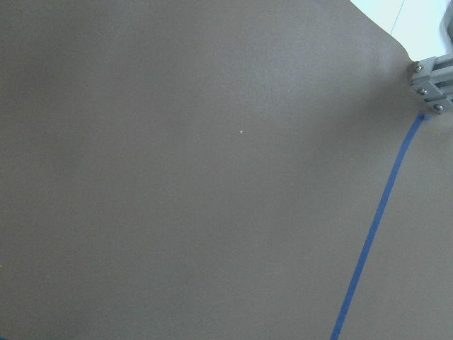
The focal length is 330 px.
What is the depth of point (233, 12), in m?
0.285
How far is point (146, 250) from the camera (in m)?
0.256
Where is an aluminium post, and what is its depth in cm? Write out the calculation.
Position in the image: (432, 85)
Endpoints: (431, 57), (431, 108)
Span in pixels = 108 − 57 = 51 px
Actual span ≈ 6.0 cm
Depth = focal length × actual span ÷ span in pixels = 330 × 6.0 ÷ 51 = 38.8 cm
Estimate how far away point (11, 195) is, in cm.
22.0
